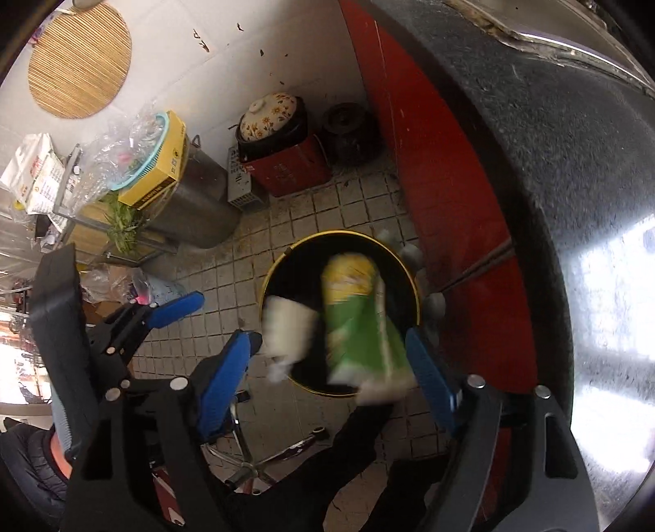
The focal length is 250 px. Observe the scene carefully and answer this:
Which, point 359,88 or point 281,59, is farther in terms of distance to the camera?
point 359,88

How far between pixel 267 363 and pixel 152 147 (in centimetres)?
86.3

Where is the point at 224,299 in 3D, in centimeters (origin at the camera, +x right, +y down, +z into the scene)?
(-44.8, 12.7, 100.2)

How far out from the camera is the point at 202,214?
86.4cm

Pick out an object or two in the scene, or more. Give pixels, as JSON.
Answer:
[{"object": "green carton", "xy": [358, 323]}]

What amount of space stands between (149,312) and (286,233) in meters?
0.819

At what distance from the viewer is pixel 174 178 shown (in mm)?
658

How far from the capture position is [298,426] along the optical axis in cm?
81.1

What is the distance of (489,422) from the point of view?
51 mm

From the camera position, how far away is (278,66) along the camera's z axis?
632 millimetres

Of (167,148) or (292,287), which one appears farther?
(167,148)

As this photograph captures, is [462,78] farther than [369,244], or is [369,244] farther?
[369,244]

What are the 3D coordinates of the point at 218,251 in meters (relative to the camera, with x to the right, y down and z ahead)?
(-0.497, -0.079, 1.054)

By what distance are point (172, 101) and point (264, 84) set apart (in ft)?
1.148

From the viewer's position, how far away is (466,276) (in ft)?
0.957

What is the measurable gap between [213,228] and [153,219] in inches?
10.90

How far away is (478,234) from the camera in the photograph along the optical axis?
0.706 ft

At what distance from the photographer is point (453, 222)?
0.985 feet
